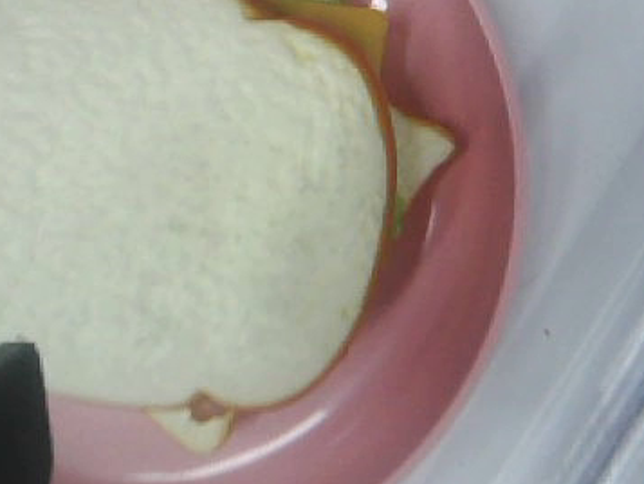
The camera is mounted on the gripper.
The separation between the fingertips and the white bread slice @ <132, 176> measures 10.8 centimeters.
